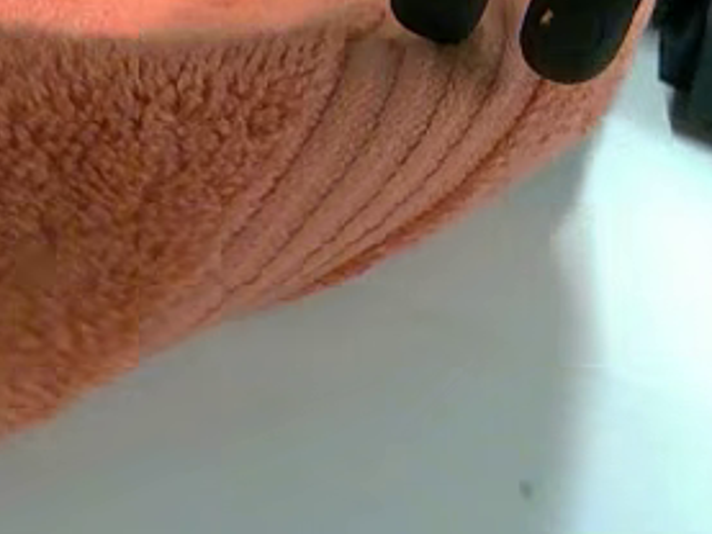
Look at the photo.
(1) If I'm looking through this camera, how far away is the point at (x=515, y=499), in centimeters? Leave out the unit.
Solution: 14.7
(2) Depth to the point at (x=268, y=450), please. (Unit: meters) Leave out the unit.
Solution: 0.138
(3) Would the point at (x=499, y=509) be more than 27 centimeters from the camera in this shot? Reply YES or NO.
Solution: NO
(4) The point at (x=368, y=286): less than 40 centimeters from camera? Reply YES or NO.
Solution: YES
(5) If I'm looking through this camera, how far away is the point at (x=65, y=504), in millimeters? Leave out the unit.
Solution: 121
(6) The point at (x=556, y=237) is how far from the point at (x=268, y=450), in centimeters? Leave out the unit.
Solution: 8.2
